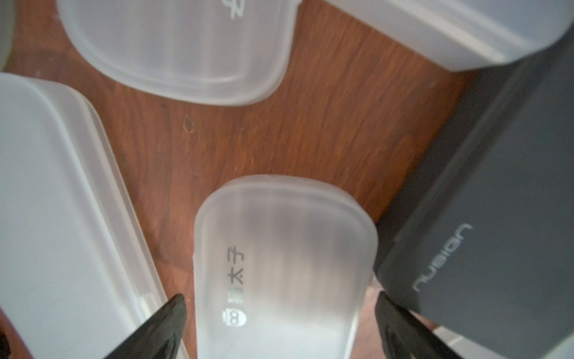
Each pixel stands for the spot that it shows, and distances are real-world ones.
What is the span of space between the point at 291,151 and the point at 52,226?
0.105 meters

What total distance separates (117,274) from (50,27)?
0.318 feet

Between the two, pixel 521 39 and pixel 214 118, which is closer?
pixel 521 39

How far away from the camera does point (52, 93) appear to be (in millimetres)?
78

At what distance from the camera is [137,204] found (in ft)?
0.316

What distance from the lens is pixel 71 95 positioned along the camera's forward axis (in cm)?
8.1

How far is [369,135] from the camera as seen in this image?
82 millimetres

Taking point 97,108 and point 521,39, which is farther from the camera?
point 97,108

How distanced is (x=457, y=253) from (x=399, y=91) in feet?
0.187

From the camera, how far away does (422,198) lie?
2.78 inches

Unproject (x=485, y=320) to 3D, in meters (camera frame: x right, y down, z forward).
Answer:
(0.073, 0.046, 0.072)

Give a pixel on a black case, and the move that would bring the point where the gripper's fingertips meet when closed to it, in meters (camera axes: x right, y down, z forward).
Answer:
(497, 217), offset (0.067, -0.040, -0.033)

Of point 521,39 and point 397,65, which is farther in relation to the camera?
point 397,65

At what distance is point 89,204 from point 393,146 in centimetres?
12.9

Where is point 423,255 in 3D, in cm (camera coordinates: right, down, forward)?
(4.7, 2.3, 6.7)

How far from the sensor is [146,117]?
3.30 inches

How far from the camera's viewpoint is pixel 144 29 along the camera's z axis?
6.4 cm

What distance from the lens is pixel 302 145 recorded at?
8.3 centimetres
